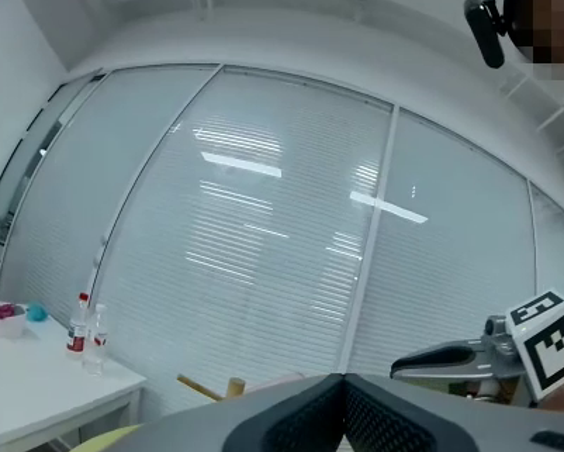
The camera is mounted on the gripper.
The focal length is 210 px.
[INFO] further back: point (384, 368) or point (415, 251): point (415, 251)
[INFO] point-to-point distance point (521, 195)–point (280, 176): 149.4 centimeters
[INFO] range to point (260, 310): 74.3 centimeters
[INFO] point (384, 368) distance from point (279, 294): 49.3 centimeters
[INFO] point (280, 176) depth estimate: 94.3 centimeters
